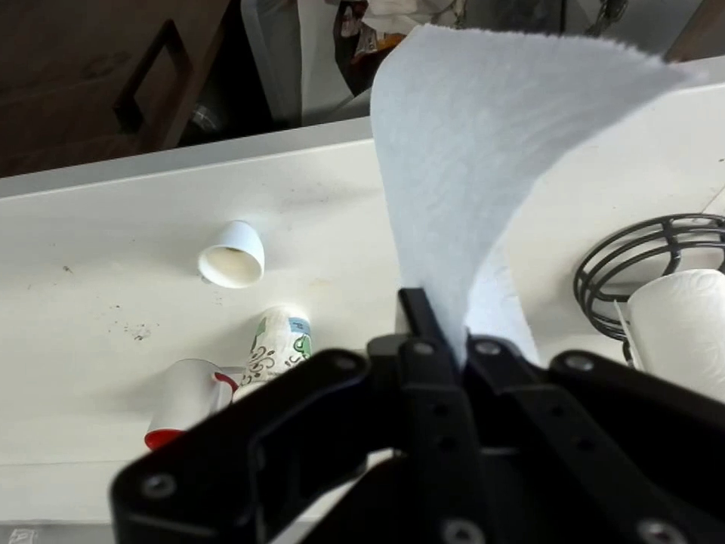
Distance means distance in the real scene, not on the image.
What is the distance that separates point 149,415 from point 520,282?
23.78 inches

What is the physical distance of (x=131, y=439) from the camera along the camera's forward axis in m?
0.916

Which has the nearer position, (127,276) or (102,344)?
(127,276)

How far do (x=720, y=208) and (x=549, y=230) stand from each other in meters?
0.144

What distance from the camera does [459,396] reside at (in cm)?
10.3

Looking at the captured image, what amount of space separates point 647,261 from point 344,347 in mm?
345

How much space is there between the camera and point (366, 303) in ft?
2.084

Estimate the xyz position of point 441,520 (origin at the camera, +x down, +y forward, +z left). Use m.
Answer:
(0.031, 0.071, -0.010)

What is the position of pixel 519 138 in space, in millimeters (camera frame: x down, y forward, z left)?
(-33, 141, -39)

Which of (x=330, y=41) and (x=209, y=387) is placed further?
(x=330, y=41)

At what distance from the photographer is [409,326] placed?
14.5cm

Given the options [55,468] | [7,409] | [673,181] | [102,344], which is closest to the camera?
[673,181]

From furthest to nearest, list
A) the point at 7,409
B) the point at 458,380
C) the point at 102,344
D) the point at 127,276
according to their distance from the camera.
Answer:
the point at 7,409 > the point at 102,344 > the point at 127,276 > the point at 458,380

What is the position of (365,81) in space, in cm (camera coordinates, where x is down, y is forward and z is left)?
(-34.3, 100.5, -0.5)

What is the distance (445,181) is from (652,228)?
449mm

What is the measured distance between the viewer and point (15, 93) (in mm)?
794

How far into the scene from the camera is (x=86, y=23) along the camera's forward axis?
0.971 m

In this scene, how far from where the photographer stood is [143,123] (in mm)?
610

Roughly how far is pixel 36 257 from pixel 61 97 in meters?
0.278

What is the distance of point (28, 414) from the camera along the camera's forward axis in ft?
2.833

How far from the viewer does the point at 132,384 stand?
784mm

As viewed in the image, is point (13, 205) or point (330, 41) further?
point (330, 41)

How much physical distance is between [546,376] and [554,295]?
51.9cm
